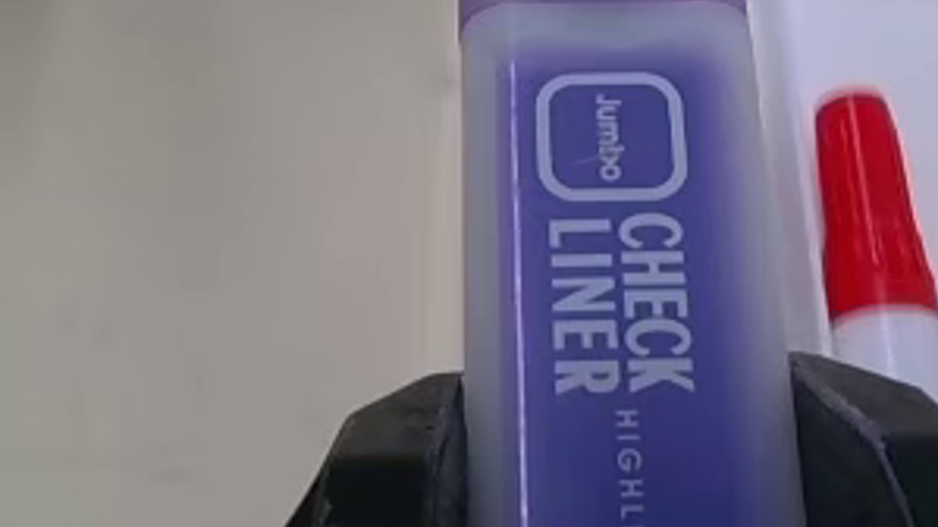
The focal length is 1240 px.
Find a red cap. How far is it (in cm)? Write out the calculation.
Position in the image: (873, 255)
Endpoints: (822, 207), (912, 201)
Size in pixels = sqrt((912 - 822)**2 + (207 - 201)**2) = 90 px
Actual size ~ 1.2 cm
Depth = focal length * actual size / size in pixels = 1240 * 1.2 / 90 = 16.5 cm
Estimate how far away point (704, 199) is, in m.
0.093
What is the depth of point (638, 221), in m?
0.092
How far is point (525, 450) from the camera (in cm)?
8.7
